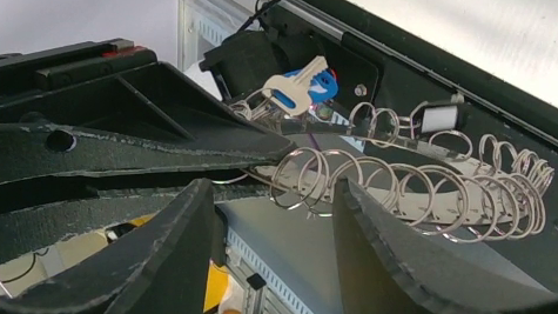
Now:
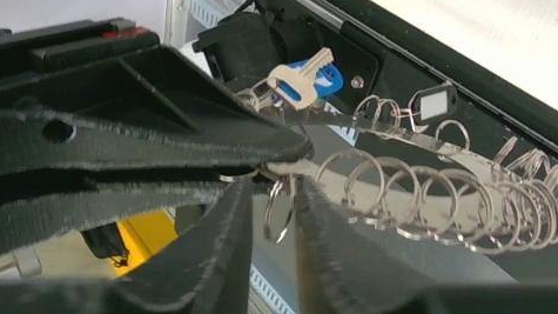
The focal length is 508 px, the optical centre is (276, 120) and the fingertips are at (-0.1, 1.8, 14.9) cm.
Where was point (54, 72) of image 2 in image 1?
[58, 89]
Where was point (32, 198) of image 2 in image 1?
[37, 205]
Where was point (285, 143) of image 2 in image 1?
[272, 147]
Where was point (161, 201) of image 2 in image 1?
[157, 206]
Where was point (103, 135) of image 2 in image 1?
[101, 144]
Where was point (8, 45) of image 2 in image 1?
[16, 65]
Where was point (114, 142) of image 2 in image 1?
[111, 151]
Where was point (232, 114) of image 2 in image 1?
[223, 123]
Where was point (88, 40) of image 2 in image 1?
[90, 60]
